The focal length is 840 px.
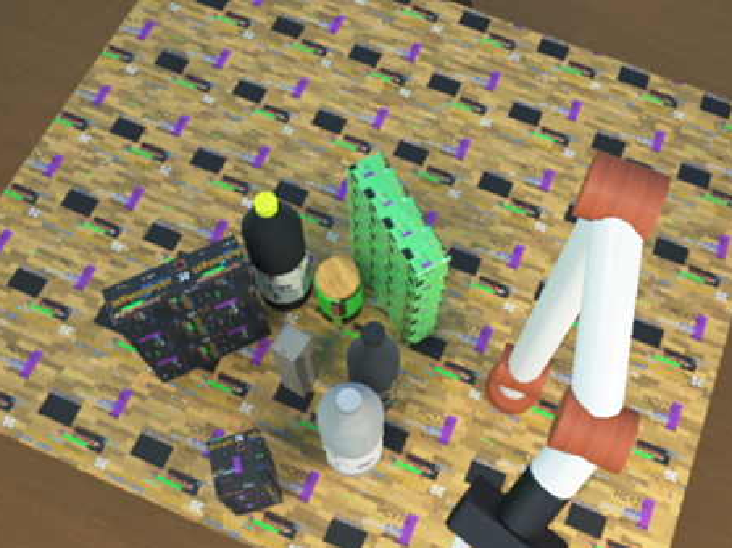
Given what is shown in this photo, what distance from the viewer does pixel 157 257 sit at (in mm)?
1455

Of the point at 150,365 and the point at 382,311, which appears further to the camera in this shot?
the point at 382,311

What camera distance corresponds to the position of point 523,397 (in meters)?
1.319

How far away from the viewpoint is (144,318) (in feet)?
3.703

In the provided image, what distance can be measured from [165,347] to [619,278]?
71.8 centimetres

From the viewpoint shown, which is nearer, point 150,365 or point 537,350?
point 537,350

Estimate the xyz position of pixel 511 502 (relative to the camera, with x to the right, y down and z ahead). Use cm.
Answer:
(14.7, 23.0, 84.5)

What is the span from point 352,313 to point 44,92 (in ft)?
5.823

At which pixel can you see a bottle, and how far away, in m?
[374, 363], 1.143 m

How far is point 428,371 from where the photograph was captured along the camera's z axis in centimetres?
137.3

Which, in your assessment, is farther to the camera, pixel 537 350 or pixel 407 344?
pixel 407 344

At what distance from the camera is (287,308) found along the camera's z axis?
140.2cm

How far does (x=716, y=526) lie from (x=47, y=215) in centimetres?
178.5

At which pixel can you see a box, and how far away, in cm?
[244, 473], 112.6 cm

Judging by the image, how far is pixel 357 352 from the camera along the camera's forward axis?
1.155 m

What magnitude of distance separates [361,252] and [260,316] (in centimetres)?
19.2

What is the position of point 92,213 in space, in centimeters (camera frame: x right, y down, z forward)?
(-47.6, -10.5, 148.8)

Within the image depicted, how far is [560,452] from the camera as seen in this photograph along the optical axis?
31.92 inches

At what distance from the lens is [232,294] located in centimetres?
118.8
